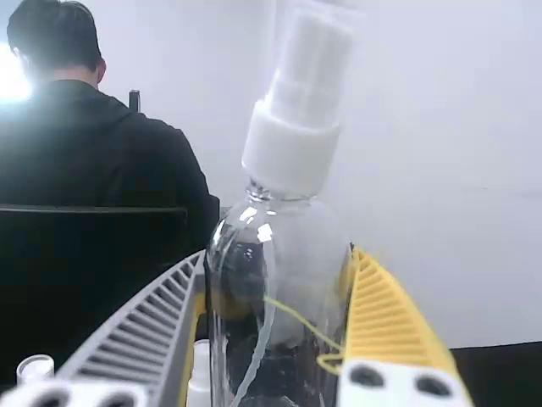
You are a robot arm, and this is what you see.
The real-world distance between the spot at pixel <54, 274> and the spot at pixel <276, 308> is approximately 25 in.
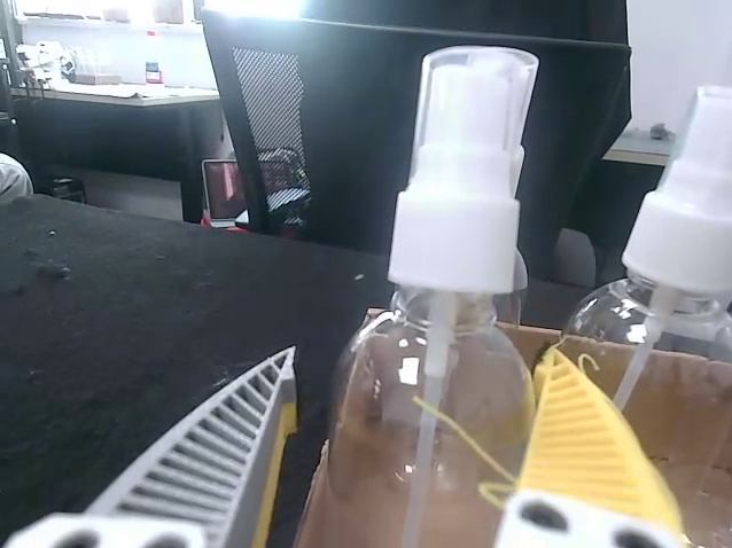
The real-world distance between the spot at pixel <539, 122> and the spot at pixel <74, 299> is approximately 18 in.
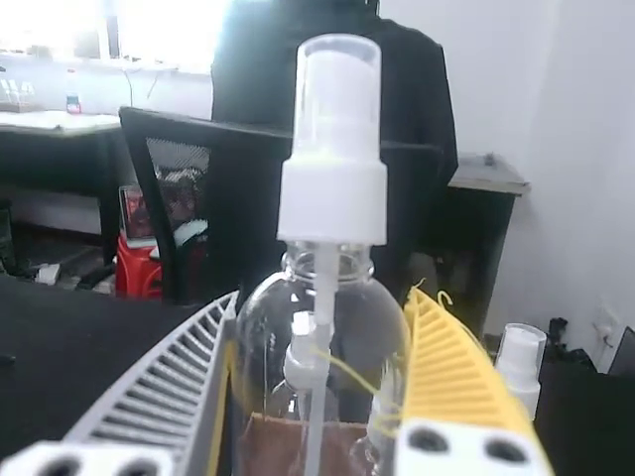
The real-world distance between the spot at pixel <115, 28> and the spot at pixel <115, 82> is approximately 11 in.
